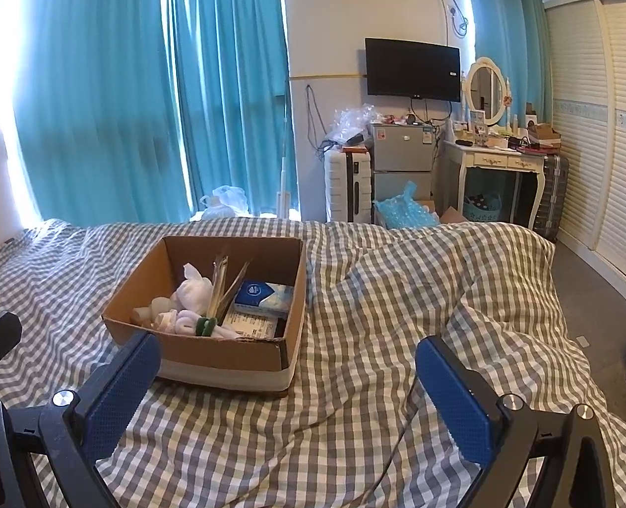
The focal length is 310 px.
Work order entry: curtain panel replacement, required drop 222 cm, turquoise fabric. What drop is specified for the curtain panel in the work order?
222 cm.
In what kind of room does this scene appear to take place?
A bedroom.
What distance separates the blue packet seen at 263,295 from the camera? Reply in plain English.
Along the camera's viewing axis, the blue packet seen at 263,295 is 0.38 meters out.
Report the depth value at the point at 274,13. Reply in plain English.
The point at 274,13 lies at roughly 1.79 meters from the camera.
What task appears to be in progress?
A two-armed gripper setup appears to be positioned to handle the items in an open container.
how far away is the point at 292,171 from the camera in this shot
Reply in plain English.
The estimated depth of the point at 292,171 from the camera is 2.36 meters.
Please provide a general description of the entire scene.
An open cardboard box holding assorted items, including a blue and white package, rests on a checked cover between two dark gripper jaws with blue pads. Behind it are turquoise curtains, a wall-mounted television, a suitcase, a small grey refrigerator and a white dressing table with an oval mirror. Louvred doors stand along the right side.
